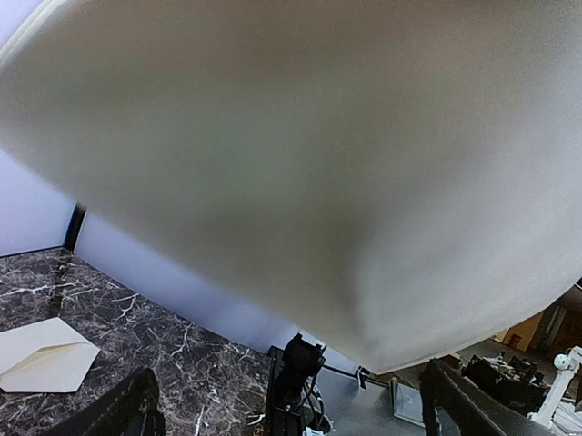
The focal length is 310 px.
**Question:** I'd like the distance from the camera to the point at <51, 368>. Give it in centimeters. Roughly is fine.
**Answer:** 36 cm.

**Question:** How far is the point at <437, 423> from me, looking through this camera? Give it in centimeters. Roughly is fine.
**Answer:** 8 cm.

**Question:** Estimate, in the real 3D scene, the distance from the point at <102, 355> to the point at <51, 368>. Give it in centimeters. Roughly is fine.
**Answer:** 12 cm.

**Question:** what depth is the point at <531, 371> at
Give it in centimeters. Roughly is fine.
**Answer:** 256 cm.

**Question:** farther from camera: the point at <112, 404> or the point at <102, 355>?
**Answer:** The point at <102, 355>.

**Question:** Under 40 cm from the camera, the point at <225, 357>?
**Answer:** Nope.

